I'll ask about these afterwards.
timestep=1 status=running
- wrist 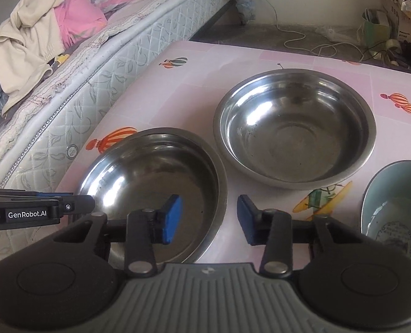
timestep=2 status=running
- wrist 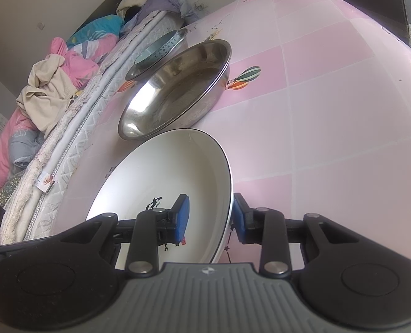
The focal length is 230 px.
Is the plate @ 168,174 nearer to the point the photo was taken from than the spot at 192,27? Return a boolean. true
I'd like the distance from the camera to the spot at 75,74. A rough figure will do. Roughly 101 cm.
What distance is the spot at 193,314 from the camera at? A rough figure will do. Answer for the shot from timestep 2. Close to 4 cm.
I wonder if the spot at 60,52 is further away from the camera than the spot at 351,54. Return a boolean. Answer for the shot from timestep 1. false
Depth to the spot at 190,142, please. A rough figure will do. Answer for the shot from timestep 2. The depth is 19 cm.
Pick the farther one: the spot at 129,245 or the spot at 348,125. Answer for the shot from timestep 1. That's the spot at 348,125.
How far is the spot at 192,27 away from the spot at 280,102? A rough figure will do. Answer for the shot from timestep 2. My estimate is 54 cm.
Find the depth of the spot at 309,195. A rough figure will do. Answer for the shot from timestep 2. Depth: 14 cm.
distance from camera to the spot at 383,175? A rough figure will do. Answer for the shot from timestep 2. Roughly 12 cm from the viewpoint.
